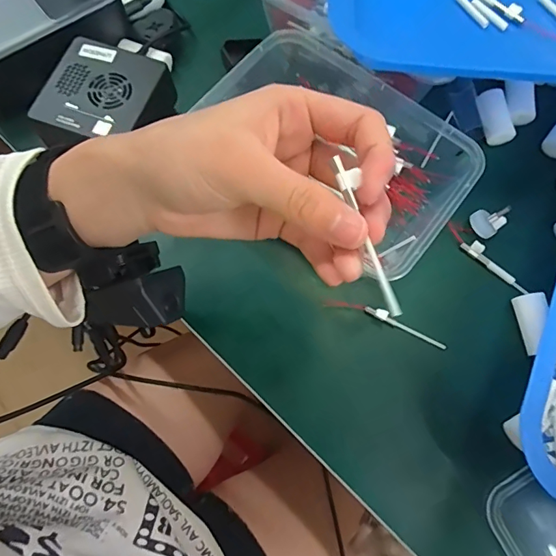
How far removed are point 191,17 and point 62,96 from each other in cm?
15.7

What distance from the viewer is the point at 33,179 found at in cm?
21.4

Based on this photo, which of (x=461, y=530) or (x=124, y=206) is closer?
(x=124, y=206)

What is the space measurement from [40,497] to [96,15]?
0.39 m

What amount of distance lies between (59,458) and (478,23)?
1.651 feet

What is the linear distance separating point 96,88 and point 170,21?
109mm

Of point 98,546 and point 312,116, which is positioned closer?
point 312,116

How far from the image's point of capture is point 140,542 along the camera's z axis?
0.38 metres

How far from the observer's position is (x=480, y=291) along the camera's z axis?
0.32 meters

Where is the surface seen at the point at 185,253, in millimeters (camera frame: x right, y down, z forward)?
(-67, -18, 319)

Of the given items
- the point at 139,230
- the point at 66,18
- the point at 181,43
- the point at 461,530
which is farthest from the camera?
the point at 181,43

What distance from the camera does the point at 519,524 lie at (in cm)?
27.0

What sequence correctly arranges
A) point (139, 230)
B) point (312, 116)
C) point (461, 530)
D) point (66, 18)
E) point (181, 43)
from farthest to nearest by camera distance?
point (181, 43) > point (66, 18) > point (461, 530) > point (139, 230) > point (312, 116)

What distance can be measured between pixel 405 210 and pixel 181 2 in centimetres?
26.3

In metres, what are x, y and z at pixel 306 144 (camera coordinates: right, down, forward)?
(0.013, -0.059, 0.197)

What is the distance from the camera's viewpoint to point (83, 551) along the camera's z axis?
33.5 cm

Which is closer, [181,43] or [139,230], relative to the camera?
[139,230]

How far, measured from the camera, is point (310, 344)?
316 millimetres

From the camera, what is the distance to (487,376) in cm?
29.7

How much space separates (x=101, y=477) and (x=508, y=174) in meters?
0.44

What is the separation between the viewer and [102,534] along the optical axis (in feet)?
1.18

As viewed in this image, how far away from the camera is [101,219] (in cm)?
20.9

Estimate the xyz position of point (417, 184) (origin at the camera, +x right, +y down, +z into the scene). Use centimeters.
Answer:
(9.8, -6.6, 31.1)
